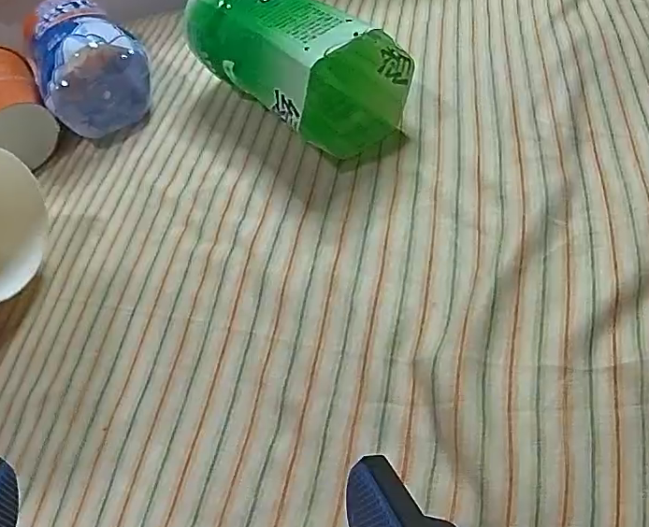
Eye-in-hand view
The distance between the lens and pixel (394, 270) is 8.4 inches.
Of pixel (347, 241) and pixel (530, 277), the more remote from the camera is pixel (347, 241).
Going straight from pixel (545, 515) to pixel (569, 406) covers 1.3 inches.
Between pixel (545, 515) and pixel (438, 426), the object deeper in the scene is pixel (438, 426).
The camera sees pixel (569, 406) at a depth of 6.4 inches.
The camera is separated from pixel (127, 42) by 11.2 inches.
